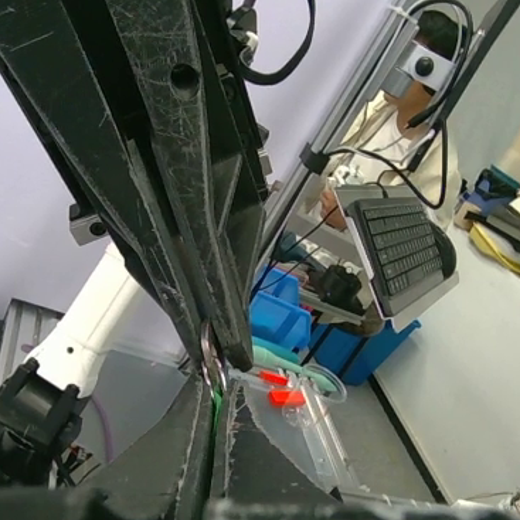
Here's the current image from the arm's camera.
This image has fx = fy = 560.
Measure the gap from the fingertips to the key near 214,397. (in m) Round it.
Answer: 0.02 m
